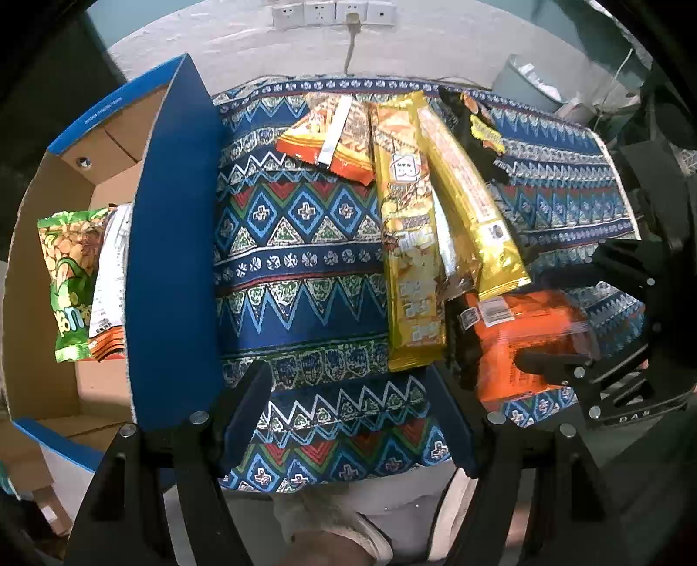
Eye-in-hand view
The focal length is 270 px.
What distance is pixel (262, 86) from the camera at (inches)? 8.7
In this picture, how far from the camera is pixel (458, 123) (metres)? 0.222
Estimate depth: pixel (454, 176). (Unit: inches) 7.2
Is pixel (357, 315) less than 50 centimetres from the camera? Yes
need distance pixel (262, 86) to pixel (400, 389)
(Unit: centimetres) 33.3
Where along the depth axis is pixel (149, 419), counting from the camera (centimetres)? 8.1
